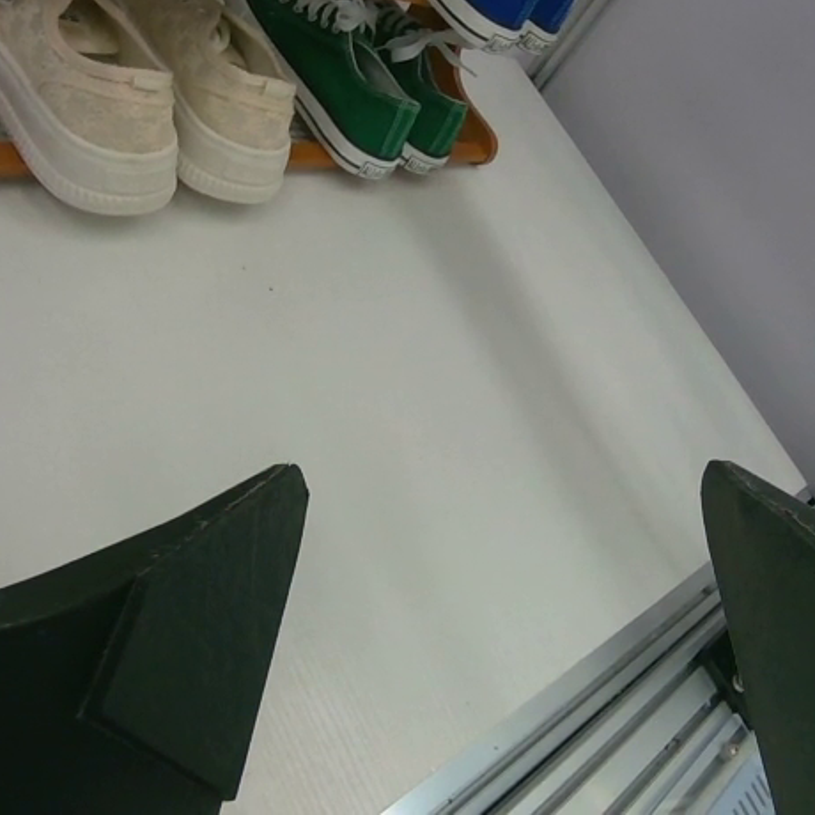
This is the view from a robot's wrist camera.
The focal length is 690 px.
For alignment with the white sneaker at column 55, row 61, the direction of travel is left.
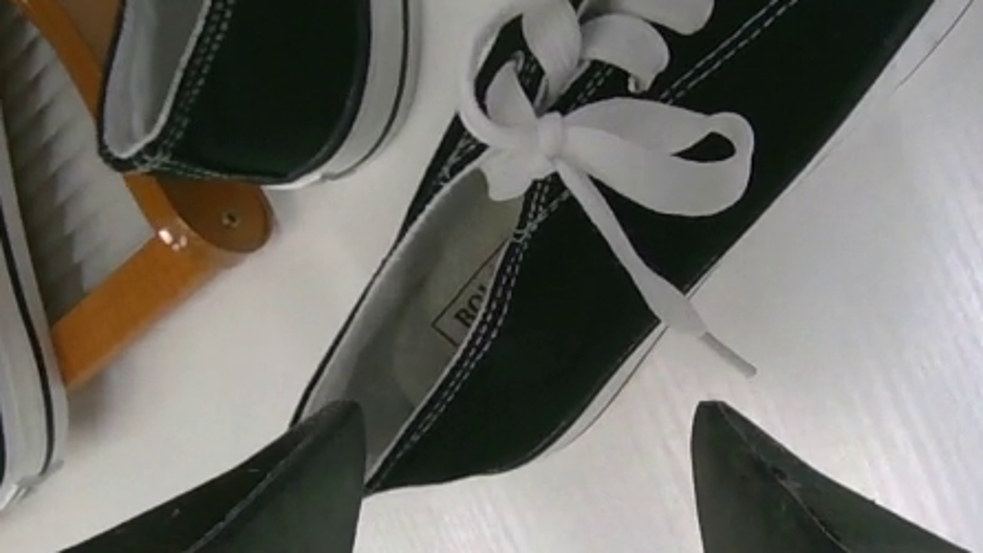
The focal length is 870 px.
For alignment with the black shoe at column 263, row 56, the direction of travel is left.
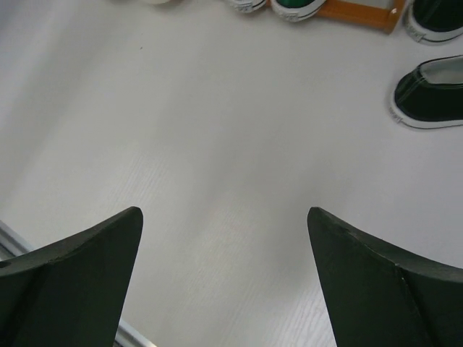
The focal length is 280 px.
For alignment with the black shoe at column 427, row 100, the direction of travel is right.
